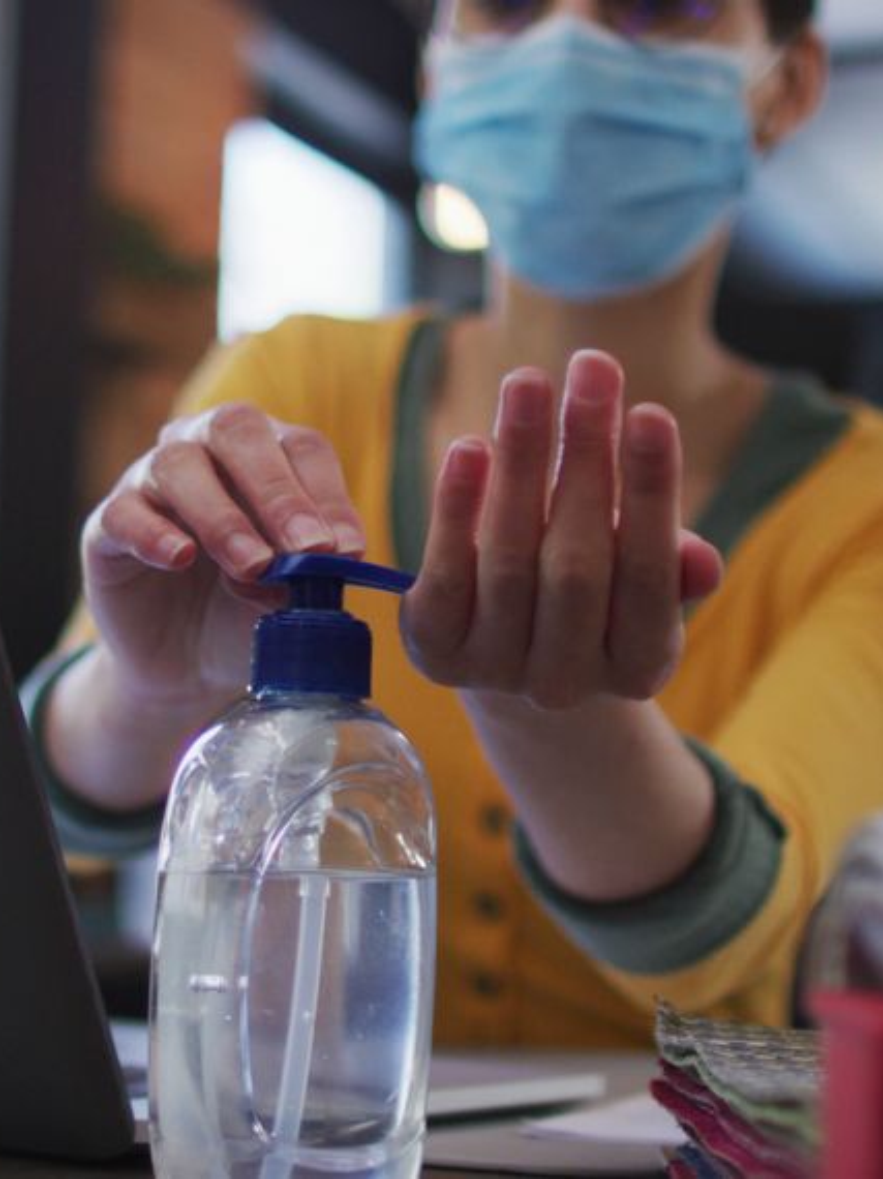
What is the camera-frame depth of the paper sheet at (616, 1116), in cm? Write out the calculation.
Edges: (525, 1127), (684, 1131)
True size across the line of sight ≈ 5.8 cm
Apparent size = √((684 - 525)² + (1131 - 1127)²) = 159 px
Focal length ≈ 1970 px
Distance = focal length · true size / apparent size = 1970 · 5.8 / 159 = 71.9 cm
